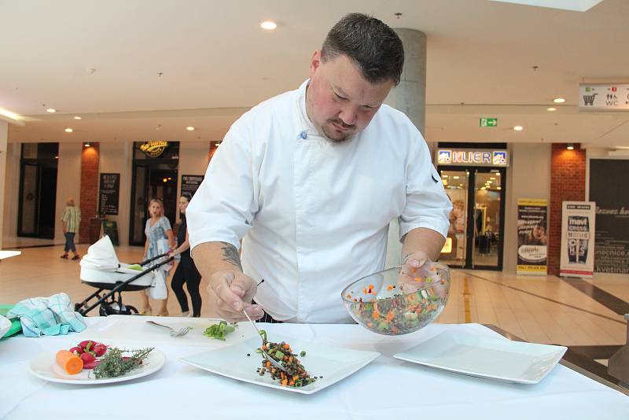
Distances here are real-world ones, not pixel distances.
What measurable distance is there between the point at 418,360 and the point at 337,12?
4.26 meters

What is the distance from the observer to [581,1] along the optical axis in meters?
4.43

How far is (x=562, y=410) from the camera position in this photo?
3.00 ft

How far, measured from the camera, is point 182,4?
4715 mm

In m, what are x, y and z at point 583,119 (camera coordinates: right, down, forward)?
(4.70, -1.58, 8.95)

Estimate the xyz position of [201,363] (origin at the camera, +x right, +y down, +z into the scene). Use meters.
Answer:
(-0.23, 0.31, 1.03)

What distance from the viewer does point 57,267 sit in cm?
944

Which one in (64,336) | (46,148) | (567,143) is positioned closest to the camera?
(64,336)

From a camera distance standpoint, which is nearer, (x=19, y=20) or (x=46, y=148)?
(x=19, y=20)

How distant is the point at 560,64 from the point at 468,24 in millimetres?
1765

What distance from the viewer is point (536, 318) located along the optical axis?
643 centimetres

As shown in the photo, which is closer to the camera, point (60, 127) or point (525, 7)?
point (525, 7)

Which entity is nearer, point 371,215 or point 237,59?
point 371,215

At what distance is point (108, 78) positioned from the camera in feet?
24.6

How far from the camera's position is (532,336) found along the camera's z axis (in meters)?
5.37

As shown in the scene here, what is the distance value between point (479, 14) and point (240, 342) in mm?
4368

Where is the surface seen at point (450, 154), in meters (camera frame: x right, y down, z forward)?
(3.25, -1.32, 12.17)

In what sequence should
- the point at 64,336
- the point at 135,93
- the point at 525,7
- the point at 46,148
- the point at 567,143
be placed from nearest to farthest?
1. the point at 64,336
2. the point at 525,7
3. the point at 135,93
4. the point at 567,143
5. the point at 46,148

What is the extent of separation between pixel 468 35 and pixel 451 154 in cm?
722

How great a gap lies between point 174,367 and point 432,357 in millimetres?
566

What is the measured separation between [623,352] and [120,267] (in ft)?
13.3

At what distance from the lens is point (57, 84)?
804 cm

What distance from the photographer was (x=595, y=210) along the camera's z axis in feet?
39.1
